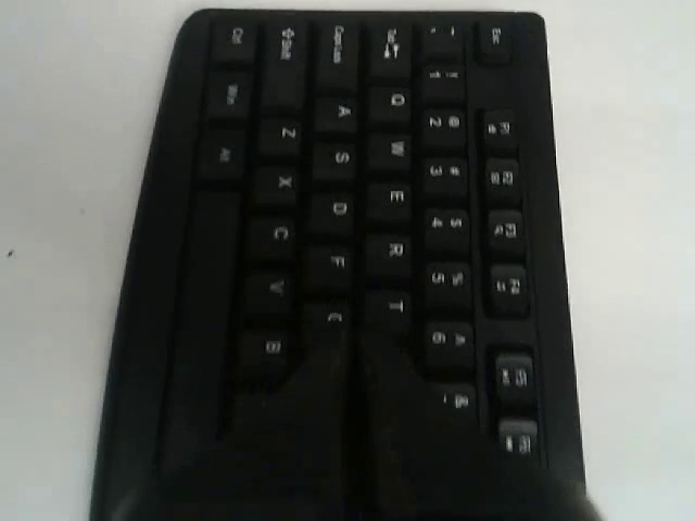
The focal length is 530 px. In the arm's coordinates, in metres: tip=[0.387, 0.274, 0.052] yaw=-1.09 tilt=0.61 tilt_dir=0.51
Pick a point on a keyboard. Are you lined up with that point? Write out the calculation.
Keyboard: at (351, 173)
Going straight down, the gripper lands at: (351, 385)
Gap right in the image ≈ -0.001 m
Gap up in the image ≈ 0.068 m
Image right, in the arm's axes = (cos(yaw), sin(yaw)) = (cos(-1.09), sin(-1.09)) = (0.462, -0.887)
Image up, in the arm's axes = (-sin(yaw), cos(yaw)) = (0.887, 0.462)
Move = gap right * image right + gap up * image up = -0.001 * (0.462, -0.887) + 0.068 * (0.887, 0.462) = (0.060, 0.032) m
Target = tip + move = (0.387, 0.274) + (0.060, 0.032) = (0.447, 0.306) m
Length of the move = sqrt(0.060^2 + 0.032^2) = 0.068 m
Lined up (within 0.02 m)? 0.068 >= 0.02, so no
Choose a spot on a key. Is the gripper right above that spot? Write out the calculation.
Key: at (339, 38)
Going straight down, the gripper lands at: (351, 385)
Gap right in the image ≈ -0.006 m
Gap up in the image ≈ 0.121 m
Image right, in the arm's axes = (cos(yaw), sin(yaw)) = (cos(-1.09), sin(-1.09)) = (0.462, -0.887)
Image up, in the arm's axes = (-sin(yaw), cos(yaw)) = (0.887, 0.462)
Move = gap right * image right + gap up * image up = -0.006 * (0.462, -0.887) + 0.121 * (0.887, 0.462) = (0.105, 0.061) m
Target = tip + move = (0.387, 0.274) + (0.105, 0.061) = (0.492, 0.335) m
Length of the move = sqrt(0.105^2 + 0.061^2) = 0.121 m
Lined up (within 0.02 m)? 0.121 >= 0.02, so no
